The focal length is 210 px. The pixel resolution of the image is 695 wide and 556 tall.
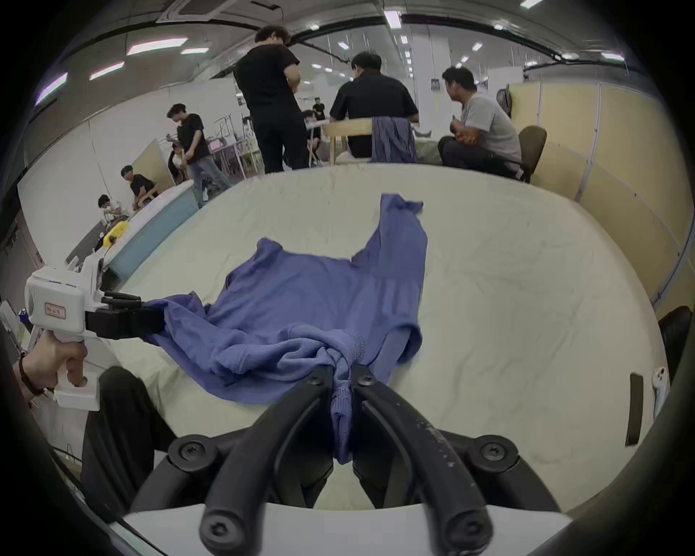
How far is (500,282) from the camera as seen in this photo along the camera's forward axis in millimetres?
315

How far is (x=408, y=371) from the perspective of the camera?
242 mm

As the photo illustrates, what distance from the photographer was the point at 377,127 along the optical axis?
917 mm

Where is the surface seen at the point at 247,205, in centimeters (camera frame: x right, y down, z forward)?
(-40.6, -29.6, 73.5)

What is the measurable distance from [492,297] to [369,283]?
0.22 metres

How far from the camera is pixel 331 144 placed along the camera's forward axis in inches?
48.55

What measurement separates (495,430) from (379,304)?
0.25 m

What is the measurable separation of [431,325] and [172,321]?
35.8 cm

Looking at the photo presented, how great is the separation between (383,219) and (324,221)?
162 mm

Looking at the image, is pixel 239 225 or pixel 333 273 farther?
pixel 239 225

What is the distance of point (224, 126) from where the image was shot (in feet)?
11.62

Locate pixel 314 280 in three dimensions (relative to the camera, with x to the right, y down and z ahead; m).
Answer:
(-0.063, 0.004, 0.381)

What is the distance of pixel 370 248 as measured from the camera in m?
0.42

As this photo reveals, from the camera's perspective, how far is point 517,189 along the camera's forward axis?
618mm

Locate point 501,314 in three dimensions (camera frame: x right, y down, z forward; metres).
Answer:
(0.251, 0.058, 0.272)

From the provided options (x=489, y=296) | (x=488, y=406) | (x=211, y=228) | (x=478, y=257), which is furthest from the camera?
(x=211, y=228)

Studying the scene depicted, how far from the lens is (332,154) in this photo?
4.190 ft

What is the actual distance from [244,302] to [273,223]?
30.7 centimetres

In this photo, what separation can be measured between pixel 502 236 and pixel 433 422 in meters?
0.44

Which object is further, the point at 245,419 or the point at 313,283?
the point at 313,283

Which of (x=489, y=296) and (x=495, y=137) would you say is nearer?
(x=489, y=296)

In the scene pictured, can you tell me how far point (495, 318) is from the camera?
0.27 meters

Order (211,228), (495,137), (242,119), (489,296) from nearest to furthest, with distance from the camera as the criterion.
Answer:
(489,296), (211,228), (495,137), (242,119)
